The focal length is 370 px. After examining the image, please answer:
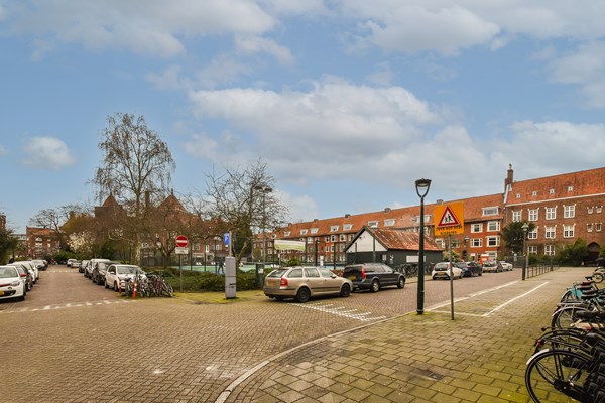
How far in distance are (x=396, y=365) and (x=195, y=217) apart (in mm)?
22965

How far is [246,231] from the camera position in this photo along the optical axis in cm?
2300

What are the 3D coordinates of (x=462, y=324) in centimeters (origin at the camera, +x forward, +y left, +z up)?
(911, -394, -305)

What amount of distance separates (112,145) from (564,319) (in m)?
31.0

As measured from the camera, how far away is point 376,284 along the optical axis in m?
18.4

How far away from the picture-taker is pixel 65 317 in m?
11.3

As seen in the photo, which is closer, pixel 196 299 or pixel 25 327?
pixel 25 327

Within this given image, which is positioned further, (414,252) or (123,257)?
(123,257)

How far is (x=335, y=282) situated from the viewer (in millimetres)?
15922

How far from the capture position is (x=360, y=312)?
39.1 ft

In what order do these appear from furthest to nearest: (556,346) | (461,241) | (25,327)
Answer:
(461,241), (25,327), (556,346)

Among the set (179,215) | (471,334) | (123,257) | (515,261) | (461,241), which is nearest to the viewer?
(471,334)

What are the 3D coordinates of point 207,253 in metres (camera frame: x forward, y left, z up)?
(30.20, 7.79, -4.25)

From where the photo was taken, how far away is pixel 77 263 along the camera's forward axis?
58.1 metres

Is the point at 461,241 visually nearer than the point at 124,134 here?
No

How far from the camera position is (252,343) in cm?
785

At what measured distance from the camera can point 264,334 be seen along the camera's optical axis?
8633 millimetres

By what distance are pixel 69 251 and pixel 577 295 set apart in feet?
293

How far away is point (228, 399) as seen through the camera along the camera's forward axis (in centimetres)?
491

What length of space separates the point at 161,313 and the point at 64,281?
21800mm

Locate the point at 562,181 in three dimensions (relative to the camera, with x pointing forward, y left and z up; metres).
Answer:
(64.69, -45.48, 3.44)

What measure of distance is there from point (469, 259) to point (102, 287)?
59.9 m

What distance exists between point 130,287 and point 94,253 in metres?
45.9
